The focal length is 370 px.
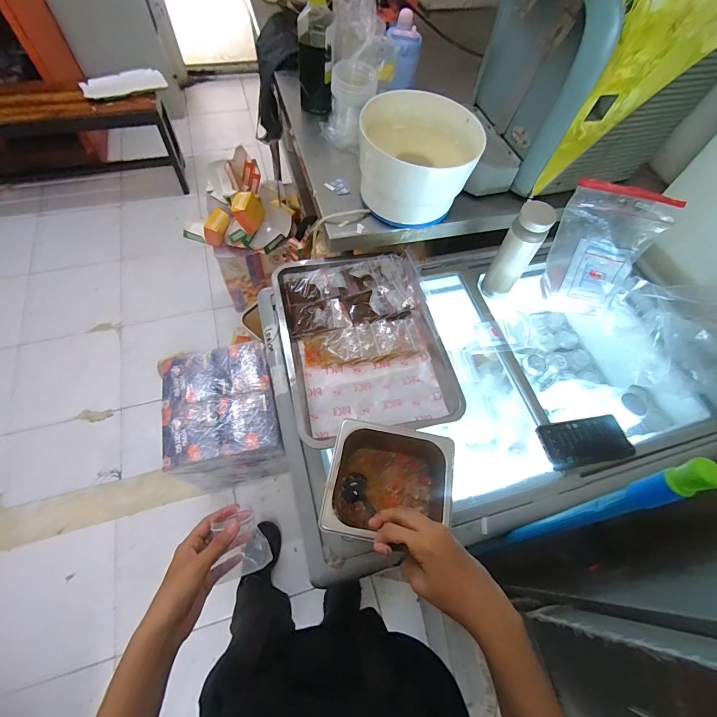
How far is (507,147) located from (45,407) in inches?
78.28

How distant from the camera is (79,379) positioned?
1.660m

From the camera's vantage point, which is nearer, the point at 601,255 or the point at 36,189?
the point at 601,255

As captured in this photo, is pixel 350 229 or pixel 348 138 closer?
pixel 350 229

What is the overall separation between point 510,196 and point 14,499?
6.193 feet

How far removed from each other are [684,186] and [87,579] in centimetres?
204.5

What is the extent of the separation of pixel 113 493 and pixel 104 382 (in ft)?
1.901

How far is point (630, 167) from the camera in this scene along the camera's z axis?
87.1 cm

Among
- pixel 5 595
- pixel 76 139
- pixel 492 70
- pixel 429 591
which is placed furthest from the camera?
pixel 76 139

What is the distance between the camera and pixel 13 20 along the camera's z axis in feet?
5.404

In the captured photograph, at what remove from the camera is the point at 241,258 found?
1482 millimetres

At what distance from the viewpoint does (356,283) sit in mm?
772

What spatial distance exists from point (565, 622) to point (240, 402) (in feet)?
3.088

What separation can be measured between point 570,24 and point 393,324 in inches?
22.66

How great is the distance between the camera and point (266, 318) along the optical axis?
0.760 m

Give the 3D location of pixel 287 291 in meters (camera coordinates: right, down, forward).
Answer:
(-0.143, -0.134, 0.740)

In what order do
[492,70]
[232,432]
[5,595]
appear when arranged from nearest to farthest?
1. [492,70]
2. [232,432]
3. [5,595]

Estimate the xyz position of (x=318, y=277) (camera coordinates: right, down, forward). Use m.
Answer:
(-0.084, -0.168, 0.763)

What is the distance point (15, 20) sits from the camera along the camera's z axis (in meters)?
1.652

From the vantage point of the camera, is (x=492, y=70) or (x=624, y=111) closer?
(x=624, y=111)

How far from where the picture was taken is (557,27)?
2.087 ft

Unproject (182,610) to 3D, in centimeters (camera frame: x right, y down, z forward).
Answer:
(-17.0, 24.3, 35.7)

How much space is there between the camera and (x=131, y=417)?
1482mm
